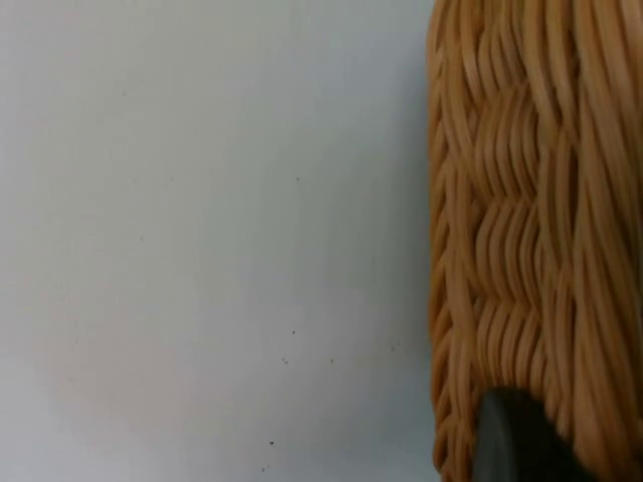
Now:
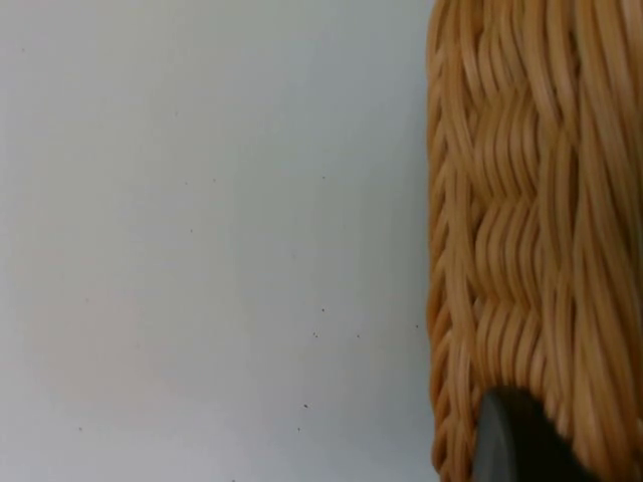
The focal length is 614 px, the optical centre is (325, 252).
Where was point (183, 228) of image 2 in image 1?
[123, 244]
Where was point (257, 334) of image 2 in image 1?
[210, 373]
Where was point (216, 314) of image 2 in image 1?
[161, 350]
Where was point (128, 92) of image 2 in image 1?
[58, 74]
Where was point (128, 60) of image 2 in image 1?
[59, 34]
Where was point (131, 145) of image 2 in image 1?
[59, 140]
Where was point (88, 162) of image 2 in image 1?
[3, 159]
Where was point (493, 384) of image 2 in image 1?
on the gripper
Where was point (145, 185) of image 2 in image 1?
[76, 190]
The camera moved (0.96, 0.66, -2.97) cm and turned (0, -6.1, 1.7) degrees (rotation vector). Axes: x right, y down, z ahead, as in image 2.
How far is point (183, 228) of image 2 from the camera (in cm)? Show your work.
In image 1: (123, 244)
Lens distortion: small
Corrected for the turn = (123, 244) rotated by (0, 6.1, -1.7) degrees = (193, 249)
Parallax in y = 249 − 228 = 21 px
Pixels from centre = 249 − 252 = -3 px
Depth = (focal length × move down − pixels from centre × move ahead) / parallax = (614 × 0.66 − (-3) × (-2.97)) / 21 = (405.24 − 8.91) / 21 = 396.33 / 21 = 18.9 cm
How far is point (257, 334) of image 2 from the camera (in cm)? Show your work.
In image 1: (210, 373)
Lens distortion: small
Corrected for the turn = (210, 373) rotated by (0, 6.1, -1.7) degrees = (280, 374)
Parallax in y = 374 − 334 = 40 px
Pixels from centre = 374 − 252 = 122 px
Depth = (focal length × move down − pixels from centre × move ahead) / parallax = (614 × 0.66 − 122 × (-2.97)) / 40 = (405.24 − (-362.34)) / 40 = 767.58 / 40 = 19.2 cm
